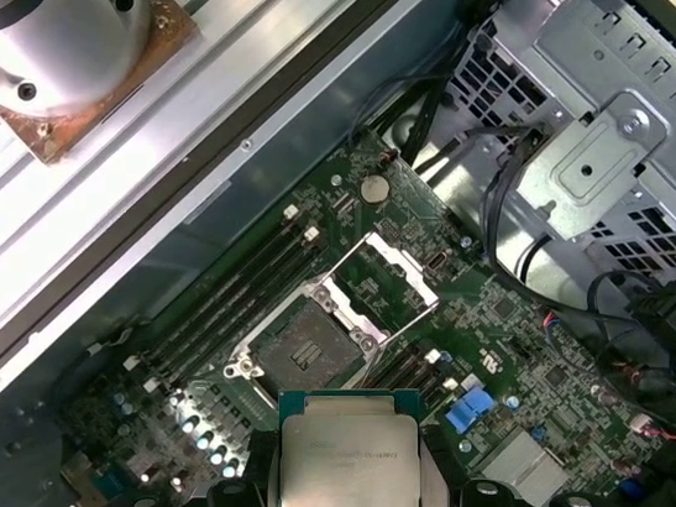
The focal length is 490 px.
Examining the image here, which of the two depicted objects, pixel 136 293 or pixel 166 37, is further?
pixel 166 37

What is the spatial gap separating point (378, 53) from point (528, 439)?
263mm

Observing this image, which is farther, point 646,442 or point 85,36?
point 646,442

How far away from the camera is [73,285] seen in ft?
0.626

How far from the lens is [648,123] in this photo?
272 millimetres

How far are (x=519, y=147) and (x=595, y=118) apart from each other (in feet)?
0.136

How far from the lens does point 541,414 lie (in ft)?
1.117

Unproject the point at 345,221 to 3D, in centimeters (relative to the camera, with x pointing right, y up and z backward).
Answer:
(0.5, 2.2, -34.7)

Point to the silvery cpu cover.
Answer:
(388,280)

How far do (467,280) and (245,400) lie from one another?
0.175 meters

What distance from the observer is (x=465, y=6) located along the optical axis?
0.299m

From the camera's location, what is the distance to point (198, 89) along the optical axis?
0.373m

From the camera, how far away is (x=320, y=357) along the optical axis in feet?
1.103

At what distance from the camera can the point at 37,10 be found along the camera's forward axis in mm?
278

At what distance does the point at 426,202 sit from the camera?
13.78 inches

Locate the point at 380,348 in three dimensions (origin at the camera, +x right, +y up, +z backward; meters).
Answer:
(0.028, -0.064, -0.335)

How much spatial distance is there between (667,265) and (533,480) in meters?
0.164

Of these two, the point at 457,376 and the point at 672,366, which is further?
the point at 457,376
